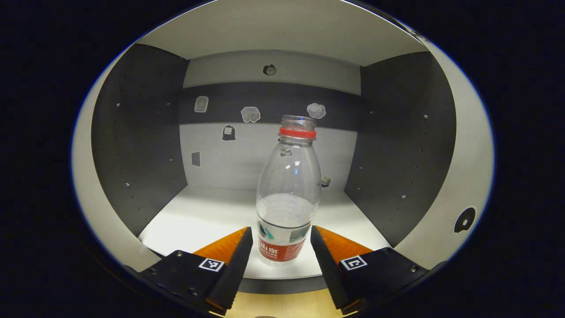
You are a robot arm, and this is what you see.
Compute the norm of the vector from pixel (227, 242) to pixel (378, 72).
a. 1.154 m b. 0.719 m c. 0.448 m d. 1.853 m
c
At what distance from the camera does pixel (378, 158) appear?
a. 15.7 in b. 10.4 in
b
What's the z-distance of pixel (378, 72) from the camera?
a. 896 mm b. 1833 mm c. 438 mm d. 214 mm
d
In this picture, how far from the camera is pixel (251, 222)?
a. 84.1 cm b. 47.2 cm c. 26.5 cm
c
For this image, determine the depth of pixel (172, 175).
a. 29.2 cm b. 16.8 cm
a
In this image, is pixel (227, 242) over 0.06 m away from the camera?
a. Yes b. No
a
